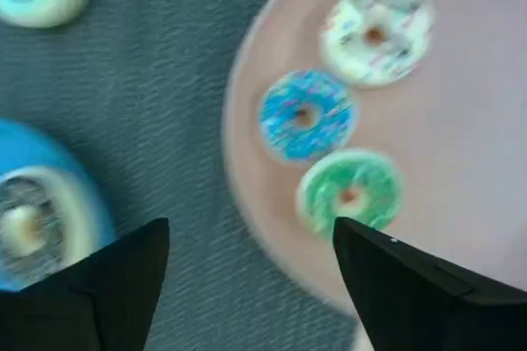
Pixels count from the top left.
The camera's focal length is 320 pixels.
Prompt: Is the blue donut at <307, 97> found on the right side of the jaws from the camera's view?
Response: Yes

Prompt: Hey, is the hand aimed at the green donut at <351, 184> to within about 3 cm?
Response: No

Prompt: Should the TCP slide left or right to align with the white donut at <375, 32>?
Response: Right

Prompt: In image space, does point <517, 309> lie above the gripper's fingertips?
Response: No

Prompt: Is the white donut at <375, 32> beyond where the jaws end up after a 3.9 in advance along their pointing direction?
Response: No

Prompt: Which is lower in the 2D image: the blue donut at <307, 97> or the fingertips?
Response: The fingertips

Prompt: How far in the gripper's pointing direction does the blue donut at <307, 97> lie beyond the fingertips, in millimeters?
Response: 46 mm

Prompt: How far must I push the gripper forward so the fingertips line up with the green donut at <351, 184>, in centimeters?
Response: 2.8 cm

